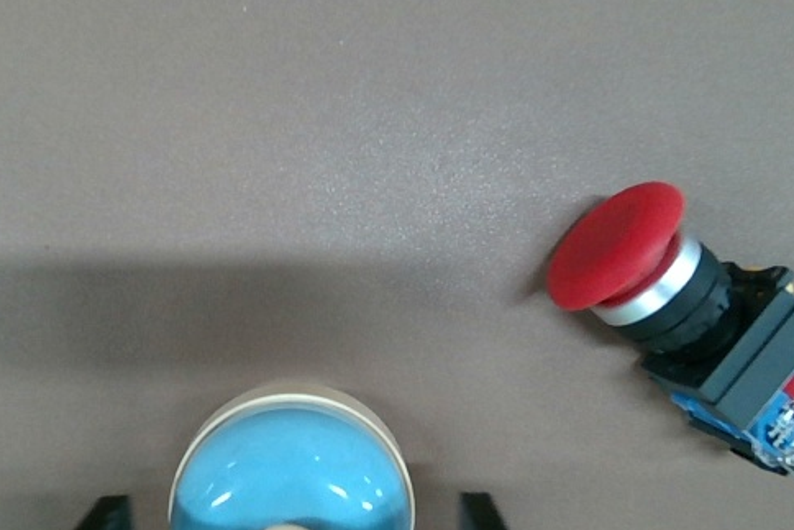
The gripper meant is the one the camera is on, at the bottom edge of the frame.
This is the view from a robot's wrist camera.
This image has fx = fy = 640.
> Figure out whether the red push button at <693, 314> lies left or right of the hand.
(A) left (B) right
B
